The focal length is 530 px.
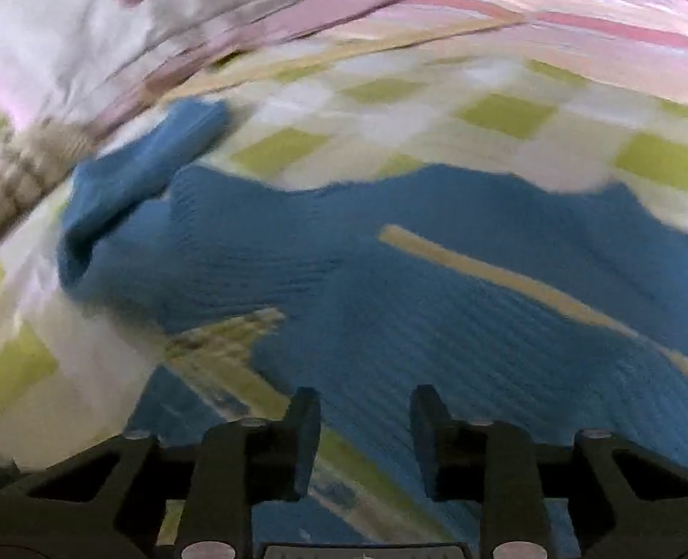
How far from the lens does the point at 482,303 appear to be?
7.65 inches

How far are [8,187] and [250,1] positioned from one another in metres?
0.34

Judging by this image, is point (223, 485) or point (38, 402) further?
point (38, 402)

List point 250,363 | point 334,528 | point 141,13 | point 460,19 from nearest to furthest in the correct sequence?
point 334,528
point 250,363
point 141,13
point 460,19

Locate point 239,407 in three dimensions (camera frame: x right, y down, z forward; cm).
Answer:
(-4.0, 4.8, 19.5)

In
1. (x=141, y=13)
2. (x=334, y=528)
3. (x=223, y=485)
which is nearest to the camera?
(x=223, y=485)

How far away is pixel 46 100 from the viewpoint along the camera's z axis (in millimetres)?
426

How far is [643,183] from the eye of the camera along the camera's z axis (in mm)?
264

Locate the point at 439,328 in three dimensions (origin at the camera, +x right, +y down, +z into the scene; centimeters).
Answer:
(3.5, 1.8, 19.1)

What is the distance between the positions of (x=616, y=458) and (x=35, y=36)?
0.57 meters

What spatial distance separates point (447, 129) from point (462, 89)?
67mm

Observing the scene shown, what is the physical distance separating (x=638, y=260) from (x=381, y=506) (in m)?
0.15

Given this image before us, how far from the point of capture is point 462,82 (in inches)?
15.25

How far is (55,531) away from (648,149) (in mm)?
345

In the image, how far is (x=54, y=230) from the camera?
1.095 feet

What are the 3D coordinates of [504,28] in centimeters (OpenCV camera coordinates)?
(17.4, -27.5, 51.7)

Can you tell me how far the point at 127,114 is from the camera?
0.44 m

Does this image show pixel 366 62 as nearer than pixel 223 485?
No

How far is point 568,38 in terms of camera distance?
464 millimetres

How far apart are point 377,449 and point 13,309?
0.25m

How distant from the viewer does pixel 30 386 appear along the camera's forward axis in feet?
0.80

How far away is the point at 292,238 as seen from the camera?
249 millimetres

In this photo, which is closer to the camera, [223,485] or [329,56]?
[223,485]
